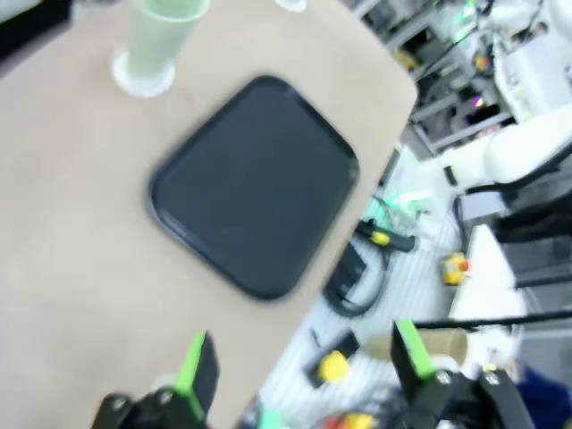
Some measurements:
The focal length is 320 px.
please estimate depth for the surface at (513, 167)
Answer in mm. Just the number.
576
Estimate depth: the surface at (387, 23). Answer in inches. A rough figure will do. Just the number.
90
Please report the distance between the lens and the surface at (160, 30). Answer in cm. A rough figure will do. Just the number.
31
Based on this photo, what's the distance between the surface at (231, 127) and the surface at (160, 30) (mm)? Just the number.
199
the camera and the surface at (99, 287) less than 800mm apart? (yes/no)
Yes
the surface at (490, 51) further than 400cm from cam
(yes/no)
No
